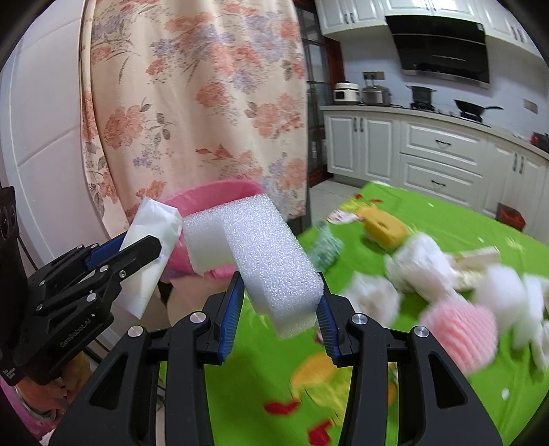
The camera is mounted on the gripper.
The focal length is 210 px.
(1) More than 14 centimetres between the camera and the point at 184,332? Reply YES or NO.
Solution: NO.
(2) Tell me how far into the scene the point at 244,397 sits, measured from the camera. Measure in cm.
Solution: About 15.2 centimetres.
(3) Tell me the distance from the viewpoint to the point at 222,325. Measure in cm.
Solution: About 7.4 centimetres.
